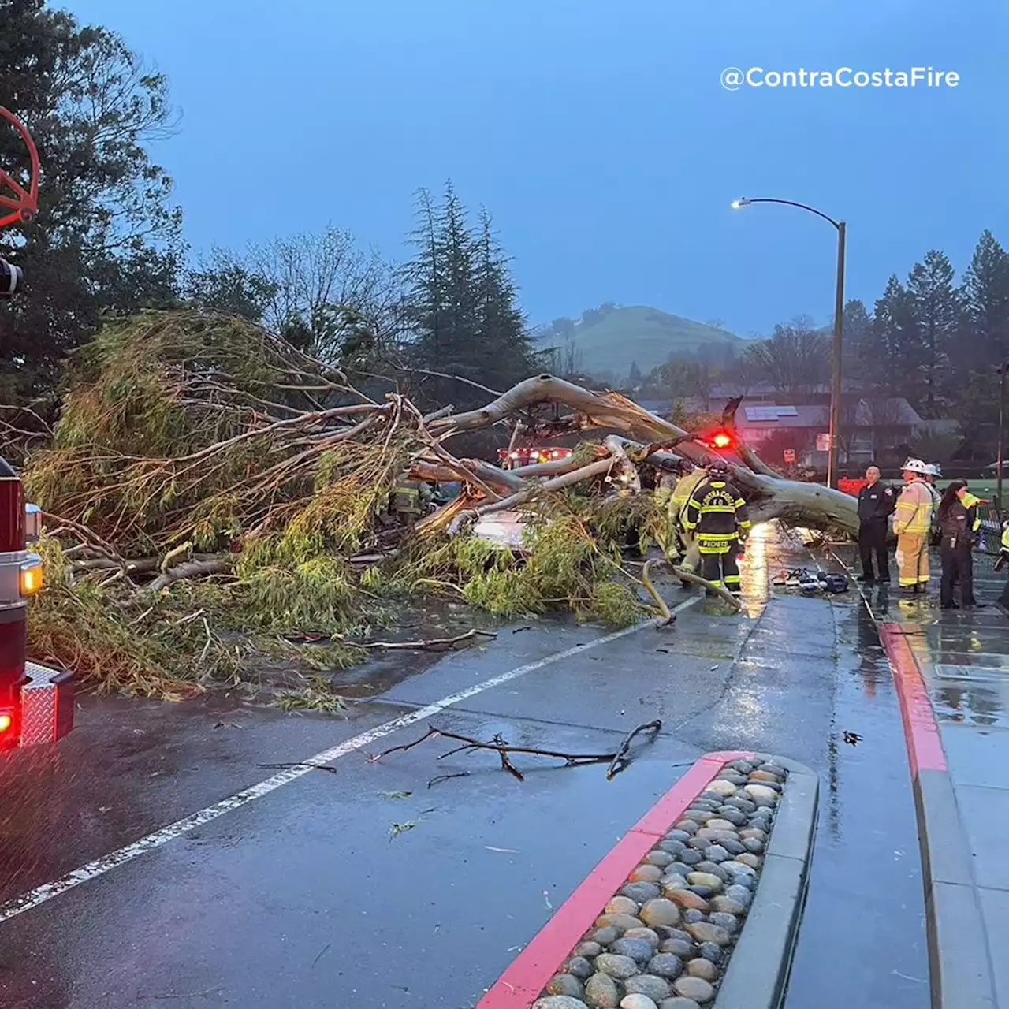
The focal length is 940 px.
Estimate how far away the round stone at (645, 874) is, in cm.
341.2
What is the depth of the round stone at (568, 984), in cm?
269.9
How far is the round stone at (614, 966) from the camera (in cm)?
280.7
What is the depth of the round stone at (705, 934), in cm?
302.9
